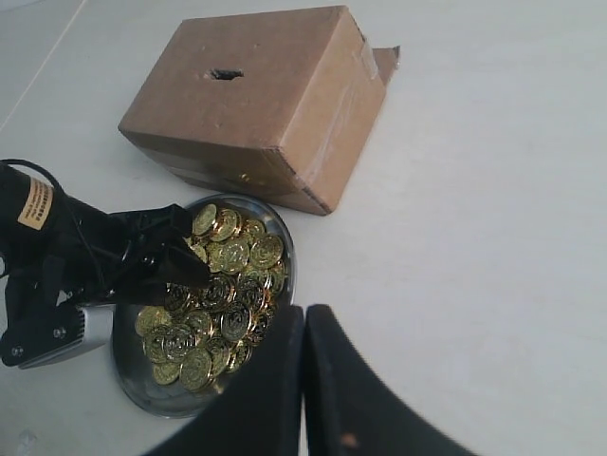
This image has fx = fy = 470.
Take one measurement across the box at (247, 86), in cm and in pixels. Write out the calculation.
Real span ≈ 21.5 cm
Edge pixels: (164, 50), (366, 137)
Span in the image = sqrt((366 - 164)^2 + (137 - 50)^2) = 220 px
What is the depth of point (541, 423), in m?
0.275
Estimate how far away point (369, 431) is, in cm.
6.6
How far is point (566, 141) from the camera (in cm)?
34.6
